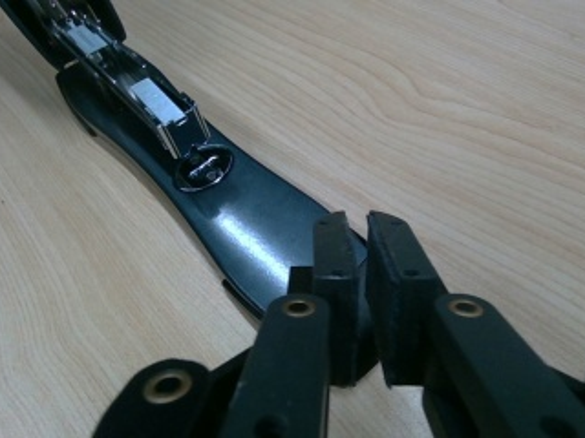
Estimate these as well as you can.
nearer item, point (11,384) vs point (154,223):
point (11,384)
distance camera to point (319,42):
25.1 centimetres
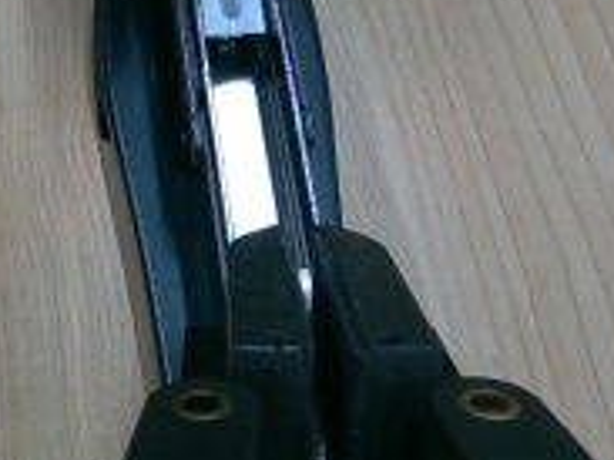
nearer item, point (226,156) vs point (270,444):
point (270,444)
distance camera to the staple channel @ (239,92):
12.9 centimetres
